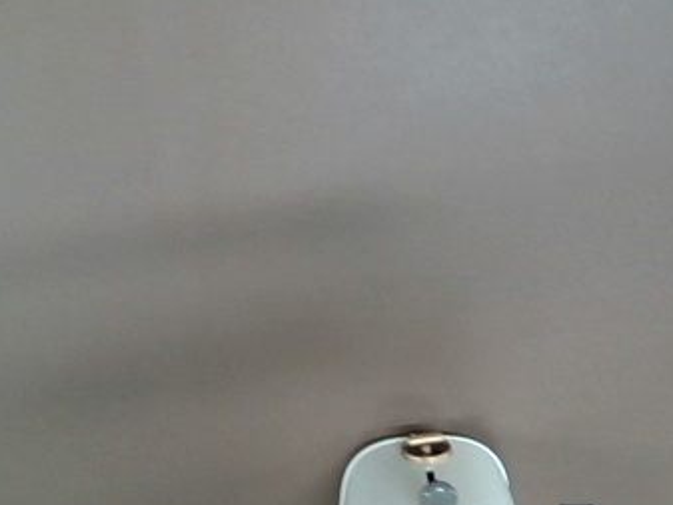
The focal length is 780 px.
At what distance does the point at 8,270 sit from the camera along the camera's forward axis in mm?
629

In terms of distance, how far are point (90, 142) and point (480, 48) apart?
30.7cm

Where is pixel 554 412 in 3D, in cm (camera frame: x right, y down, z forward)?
(17.8, 13.1, 62.5)

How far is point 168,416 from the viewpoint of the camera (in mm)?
645

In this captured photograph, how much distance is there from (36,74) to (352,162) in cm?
24.9

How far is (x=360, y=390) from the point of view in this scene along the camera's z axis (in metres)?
0.631

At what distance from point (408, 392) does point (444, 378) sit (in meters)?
0.031

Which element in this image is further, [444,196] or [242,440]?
[242,440]

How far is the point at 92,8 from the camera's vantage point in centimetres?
58.6

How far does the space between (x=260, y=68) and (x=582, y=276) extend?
0.976 ft

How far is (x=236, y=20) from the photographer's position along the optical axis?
1.909 feet

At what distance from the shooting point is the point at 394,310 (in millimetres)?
616

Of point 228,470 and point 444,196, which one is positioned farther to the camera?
point 228,470

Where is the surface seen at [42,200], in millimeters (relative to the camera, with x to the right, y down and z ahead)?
(-229, -41, 617)

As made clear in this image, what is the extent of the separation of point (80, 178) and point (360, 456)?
0.312 m

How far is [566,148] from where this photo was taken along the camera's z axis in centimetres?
58.4

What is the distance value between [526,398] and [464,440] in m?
0.061

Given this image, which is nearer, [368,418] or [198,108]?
[198,108]

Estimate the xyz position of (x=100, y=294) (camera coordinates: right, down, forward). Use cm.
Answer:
(-18.7, 3.3, 62.8)

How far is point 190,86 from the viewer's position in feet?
1.945

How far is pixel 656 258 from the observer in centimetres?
59.6
